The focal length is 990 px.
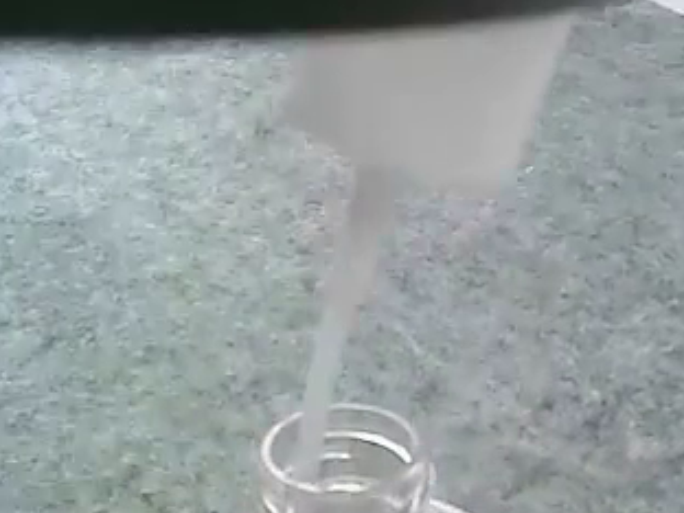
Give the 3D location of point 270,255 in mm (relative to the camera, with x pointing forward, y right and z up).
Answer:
(352, -25, 0)

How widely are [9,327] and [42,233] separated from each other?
0.047 metres

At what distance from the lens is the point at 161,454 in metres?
0.294

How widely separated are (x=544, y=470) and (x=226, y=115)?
20.3cm

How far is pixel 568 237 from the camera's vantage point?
1.177 feet

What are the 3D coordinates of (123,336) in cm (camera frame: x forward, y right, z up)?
(32.7, -7.1, -2.6)

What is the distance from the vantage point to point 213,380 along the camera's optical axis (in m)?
0.315

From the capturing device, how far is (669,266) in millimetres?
342

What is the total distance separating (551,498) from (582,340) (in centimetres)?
6.1

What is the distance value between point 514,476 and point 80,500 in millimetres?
126

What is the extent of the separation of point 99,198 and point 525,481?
192 mm

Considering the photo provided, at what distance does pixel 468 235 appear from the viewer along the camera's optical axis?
36.5 centimetres

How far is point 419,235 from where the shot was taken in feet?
1.200

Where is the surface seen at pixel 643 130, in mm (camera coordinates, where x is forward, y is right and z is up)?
(401, 121, 50)

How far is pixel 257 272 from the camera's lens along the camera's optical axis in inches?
13.67

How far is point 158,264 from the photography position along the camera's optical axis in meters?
0.351

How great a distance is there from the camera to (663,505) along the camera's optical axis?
0.279 m

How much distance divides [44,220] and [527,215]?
0.179m
